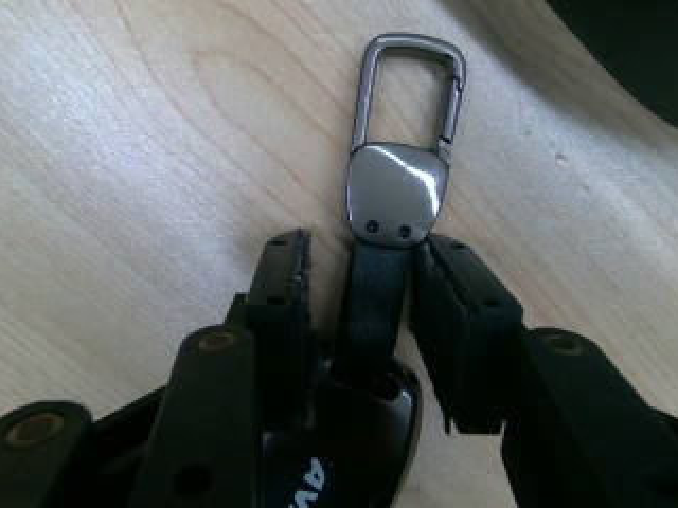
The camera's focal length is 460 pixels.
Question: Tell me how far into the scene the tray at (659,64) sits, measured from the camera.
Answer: Maybe 8 cm.

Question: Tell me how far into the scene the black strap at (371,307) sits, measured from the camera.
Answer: Maybe 9 cm.

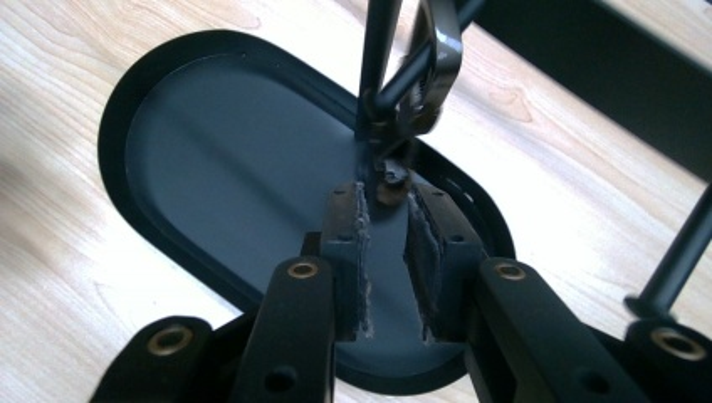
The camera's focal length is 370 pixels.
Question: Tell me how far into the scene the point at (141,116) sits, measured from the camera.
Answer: Maybe 26 cm.

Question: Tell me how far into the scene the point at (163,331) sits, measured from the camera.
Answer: Maybe 6 cm.

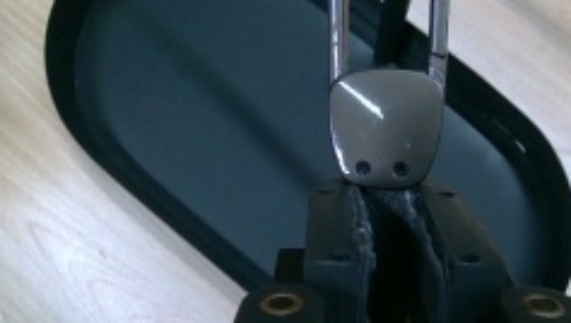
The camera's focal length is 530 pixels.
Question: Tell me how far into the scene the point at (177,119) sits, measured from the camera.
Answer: Maybe 30 cm.

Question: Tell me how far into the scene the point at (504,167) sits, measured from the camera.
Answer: Maybe 28 cm.

